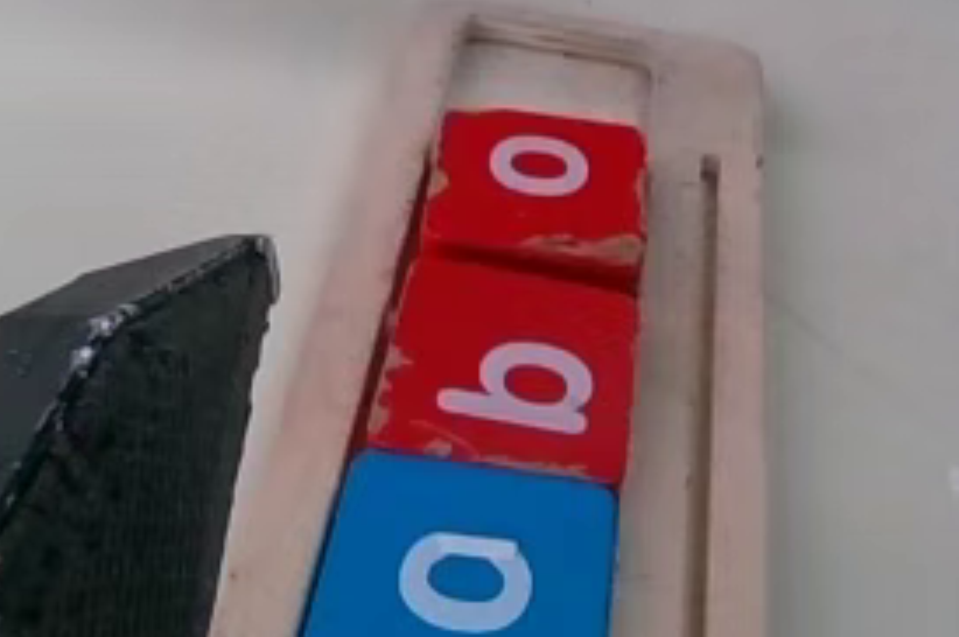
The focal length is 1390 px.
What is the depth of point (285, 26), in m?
0.233
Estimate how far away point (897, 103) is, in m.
0.250
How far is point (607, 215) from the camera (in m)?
0.201
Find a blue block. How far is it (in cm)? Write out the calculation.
Location: (460, 600)
Edges: (319, 568), (607, 609)
Size in pixels = sqrt((607 - 319)^2 + (609 - 568)^2) = 291 px
Physical size ≈ 3.3 cm
Depth = focal length * physical size / size in pixels = 1390 * 3.3 / 291 = 15.8 cm
